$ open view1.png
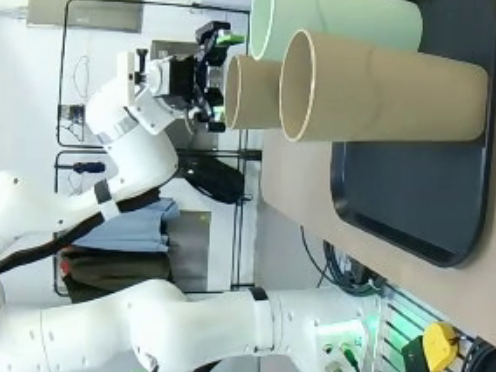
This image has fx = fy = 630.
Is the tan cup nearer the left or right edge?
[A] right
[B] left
[A]
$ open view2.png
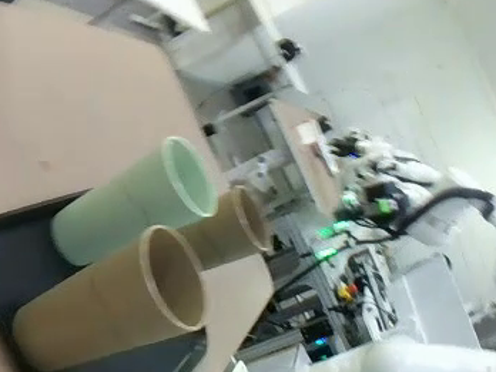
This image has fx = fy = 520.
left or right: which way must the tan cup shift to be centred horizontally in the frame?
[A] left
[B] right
[B]
